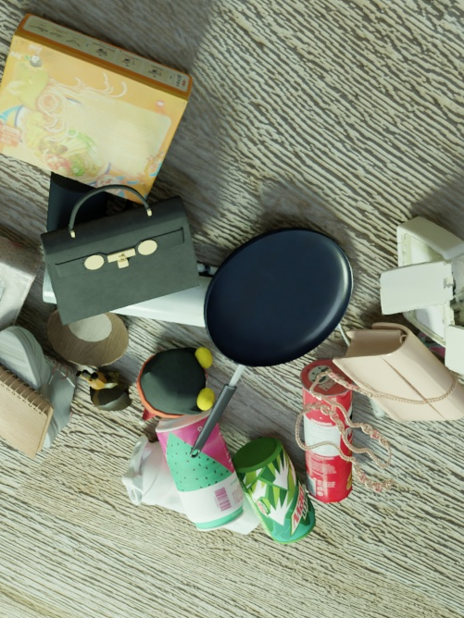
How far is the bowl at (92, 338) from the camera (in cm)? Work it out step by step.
Edges: (46, 336), (128, 341)
True span across the view ≈ 11.4 cm
Span in the image = √((128 - 46)² + (341 - 336)²) = 82 px
Focal length ≈ 850 px
Distance from the camera = focal length · true span / span in the image = 850 · 11.4 / 82 = 118.2 cm
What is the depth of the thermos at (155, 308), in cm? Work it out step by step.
Edges: (42, 280), (204, 302)
True span across the view ≈ 21.3 cm
Span in the image = √((204 - 42)² + (302 - 280)²) = 163 px
Distance from the camera = focal length · true span / span in the image = 850 · 21.3 / 163 = 111.1 cm
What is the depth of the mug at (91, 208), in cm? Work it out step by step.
Edges: (47, 205), (132, 205)
True span across the view ≈ 10.4 cm
Span in the image = 132 - 47 = 85 px
Distance from the camera = focal length · true span / span in the image = 850 · 10.4 / 85 = 104.0 cm
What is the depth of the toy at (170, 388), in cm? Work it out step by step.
Edges: (137, 393), (214, 393)
True span across the view ≈ 10.7 cm
Span in the image = 214 - 137 = 77 px
Distance from the camera = focal length · true span / span in the image = 850 · 10.7 / 77 = 118.1 cm
